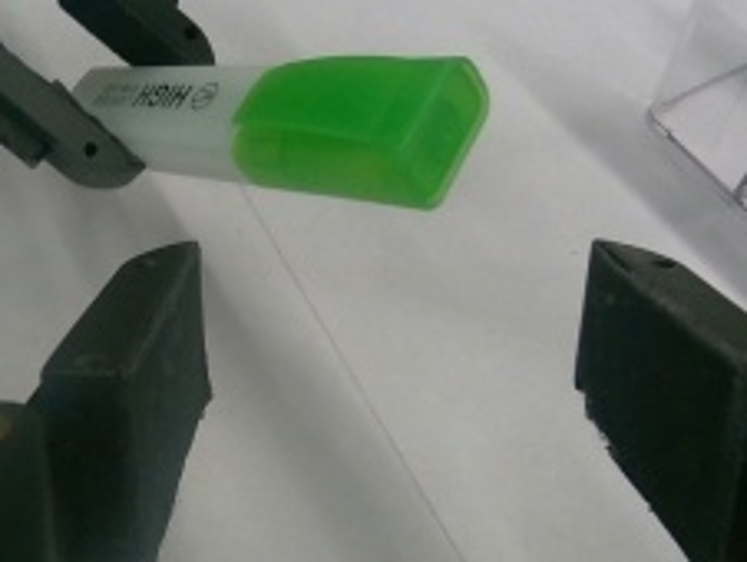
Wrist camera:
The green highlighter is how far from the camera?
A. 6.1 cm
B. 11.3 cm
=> B.
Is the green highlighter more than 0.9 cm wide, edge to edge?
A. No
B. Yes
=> B.
